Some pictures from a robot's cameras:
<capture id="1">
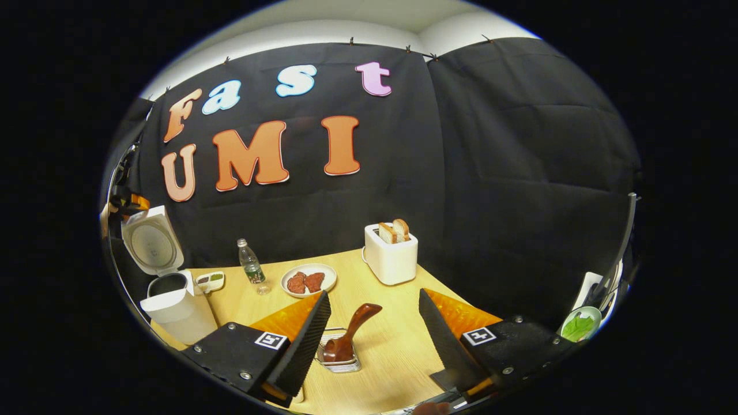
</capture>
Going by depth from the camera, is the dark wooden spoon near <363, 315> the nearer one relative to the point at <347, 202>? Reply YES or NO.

YES.

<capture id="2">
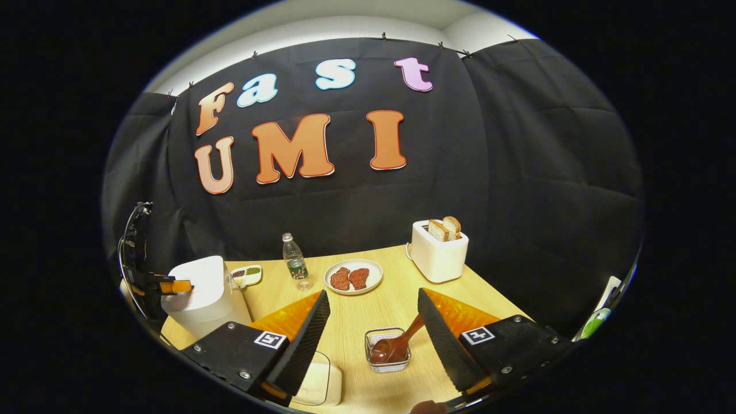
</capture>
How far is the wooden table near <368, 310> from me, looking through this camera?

17.0 inches.

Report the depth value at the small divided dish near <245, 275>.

23.4 inches.

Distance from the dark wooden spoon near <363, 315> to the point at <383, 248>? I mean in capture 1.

11.2 inches.

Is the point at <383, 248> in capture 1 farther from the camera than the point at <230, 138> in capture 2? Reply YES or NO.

NO.

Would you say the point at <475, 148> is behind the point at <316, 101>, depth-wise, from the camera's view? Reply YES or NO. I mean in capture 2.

YES.

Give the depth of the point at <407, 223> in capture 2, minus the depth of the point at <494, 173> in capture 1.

8.9 inches.

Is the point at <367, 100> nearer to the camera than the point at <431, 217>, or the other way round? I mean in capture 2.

The point at <367, 100>.

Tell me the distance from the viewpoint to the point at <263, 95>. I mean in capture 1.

22.4 inches.

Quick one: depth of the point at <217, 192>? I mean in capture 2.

27.2 inches.

